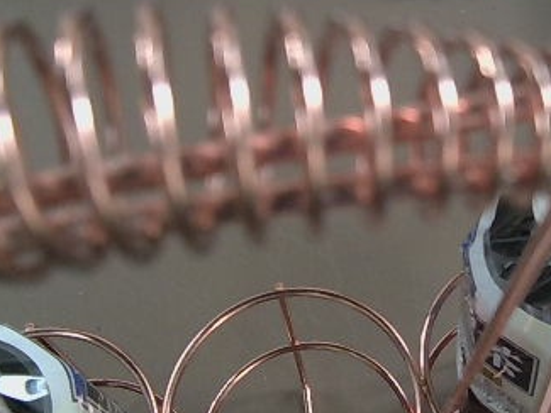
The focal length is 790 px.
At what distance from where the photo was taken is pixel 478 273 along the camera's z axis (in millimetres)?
211

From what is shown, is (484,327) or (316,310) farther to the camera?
(316,310)

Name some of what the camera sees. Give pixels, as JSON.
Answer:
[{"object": "wire rack", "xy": [256, 131]}]

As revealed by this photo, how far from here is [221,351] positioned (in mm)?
396

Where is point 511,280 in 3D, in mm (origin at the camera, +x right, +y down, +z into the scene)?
(59, 19, 192)

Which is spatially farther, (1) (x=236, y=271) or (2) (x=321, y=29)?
(2) (x=321, y=29)

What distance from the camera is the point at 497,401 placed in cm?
25.1

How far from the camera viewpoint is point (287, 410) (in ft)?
1.234

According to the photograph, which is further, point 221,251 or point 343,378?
point 221,251

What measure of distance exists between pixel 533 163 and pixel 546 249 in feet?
0.267

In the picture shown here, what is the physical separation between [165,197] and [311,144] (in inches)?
0.71

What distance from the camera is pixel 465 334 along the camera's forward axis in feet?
0.788

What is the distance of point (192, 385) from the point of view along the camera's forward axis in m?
0.388

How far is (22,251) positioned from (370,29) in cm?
42.6

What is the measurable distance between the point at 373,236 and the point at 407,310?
0.150ft

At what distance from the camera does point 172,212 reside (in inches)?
3.68

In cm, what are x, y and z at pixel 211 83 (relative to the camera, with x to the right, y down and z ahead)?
(-3.8, -7.4, 48.4)

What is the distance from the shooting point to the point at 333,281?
408 mm
